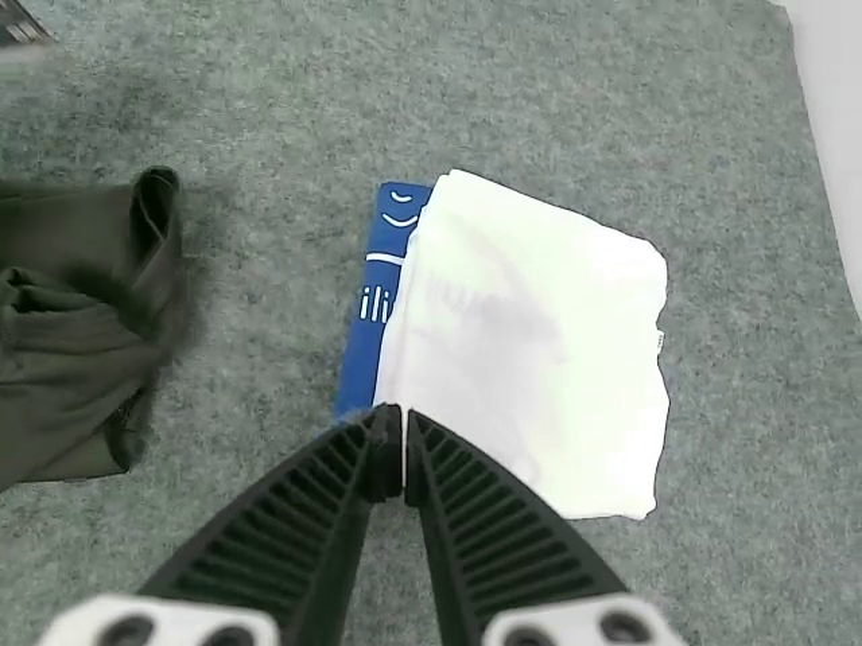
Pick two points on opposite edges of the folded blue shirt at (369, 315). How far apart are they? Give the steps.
True size ≈ 13.8 cm
Opposite edges: (342, 416), (406, 183)
Apparent size = √((406 - 342)² + (416 - 183)²) = 242 px
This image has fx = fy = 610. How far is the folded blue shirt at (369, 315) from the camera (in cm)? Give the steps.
Depth = focal length · true size / apparent size = 610 · 13.8 / 242 = 34.8 cm
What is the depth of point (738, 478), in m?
0.401
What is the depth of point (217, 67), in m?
0.358
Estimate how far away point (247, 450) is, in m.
0.309
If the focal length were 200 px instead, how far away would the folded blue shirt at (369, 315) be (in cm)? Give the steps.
Depth = focal length · true size / apparent size = 200 · 13.8 / 242 = 11.4 cm
